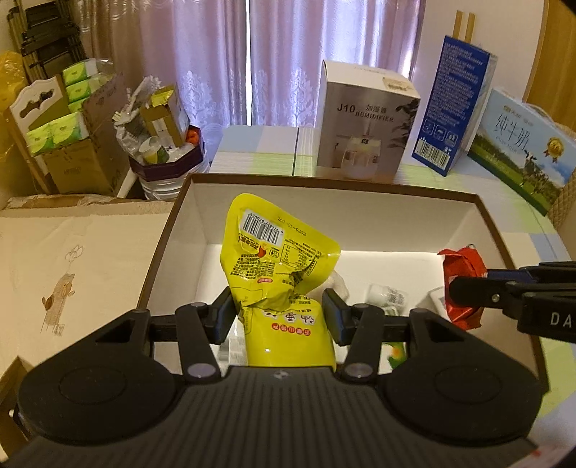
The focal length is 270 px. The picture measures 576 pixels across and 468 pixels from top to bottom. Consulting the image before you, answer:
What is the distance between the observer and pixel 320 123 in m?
0.373

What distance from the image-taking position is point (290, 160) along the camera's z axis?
48.0cm

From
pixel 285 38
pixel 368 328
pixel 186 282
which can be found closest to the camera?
pixel 368 328

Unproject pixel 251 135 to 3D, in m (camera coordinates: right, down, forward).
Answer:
(-0.062, -0.194, 0.537)

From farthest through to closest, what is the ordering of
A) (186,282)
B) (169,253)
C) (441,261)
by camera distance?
(441,261), (186,282), (169,253)

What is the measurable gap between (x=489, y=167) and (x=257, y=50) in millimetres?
1144

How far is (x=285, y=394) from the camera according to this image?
0.172 feet

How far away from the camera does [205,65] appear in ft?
3.868

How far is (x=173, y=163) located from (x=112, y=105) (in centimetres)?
37.9

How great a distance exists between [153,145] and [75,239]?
0.417 metres

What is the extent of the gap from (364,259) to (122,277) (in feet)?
1.977

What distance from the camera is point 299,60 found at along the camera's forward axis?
115.3cm

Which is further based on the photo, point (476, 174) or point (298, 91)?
point (298, 91)

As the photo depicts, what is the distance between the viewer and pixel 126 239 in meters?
0.698

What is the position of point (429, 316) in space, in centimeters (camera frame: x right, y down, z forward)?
(5.5, 3.2, 8.5)

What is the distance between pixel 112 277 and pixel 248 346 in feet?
2.170

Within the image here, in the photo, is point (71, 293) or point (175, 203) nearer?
point (175, 203)

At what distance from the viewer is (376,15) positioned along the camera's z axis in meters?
0.927

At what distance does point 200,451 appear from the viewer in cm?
3.5

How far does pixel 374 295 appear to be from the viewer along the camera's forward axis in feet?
0.924

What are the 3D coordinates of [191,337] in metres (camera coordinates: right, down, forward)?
(-0.028, 0.035, 0.077)

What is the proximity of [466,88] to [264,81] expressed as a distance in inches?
43.84

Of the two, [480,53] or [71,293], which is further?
[71,293]
